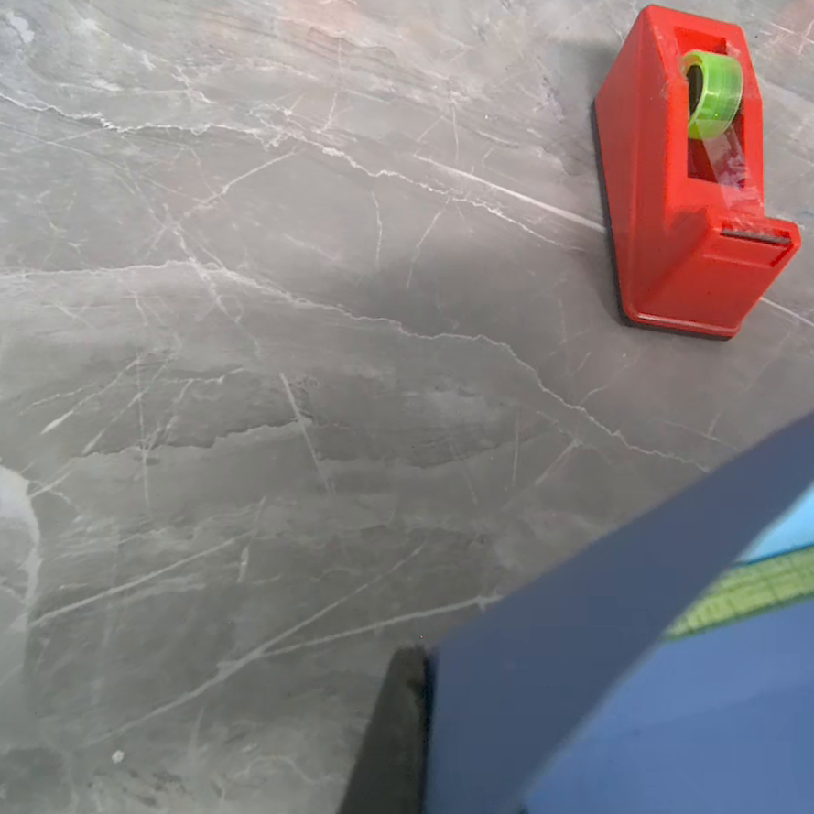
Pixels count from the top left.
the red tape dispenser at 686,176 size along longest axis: 16 centimetres
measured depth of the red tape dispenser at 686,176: 28 centimetres
